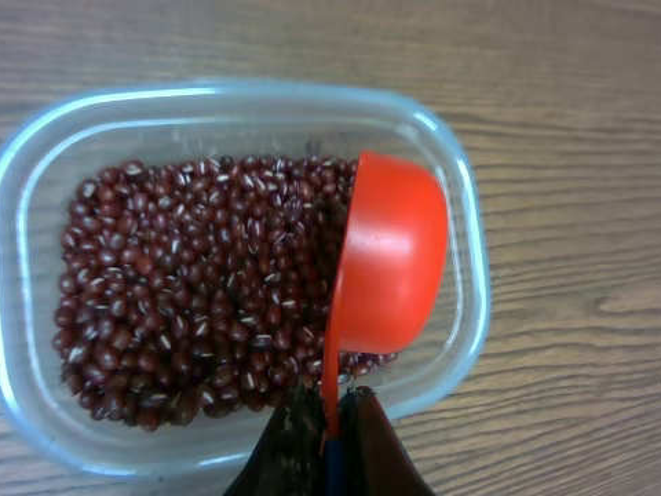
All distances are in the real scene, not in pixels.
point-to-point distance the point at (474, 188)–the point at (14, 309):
151 mm.
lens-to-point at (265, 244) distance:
168 mm.
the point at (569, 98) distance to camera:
289 mm.
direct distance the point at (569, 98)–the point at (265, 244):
239 mm.
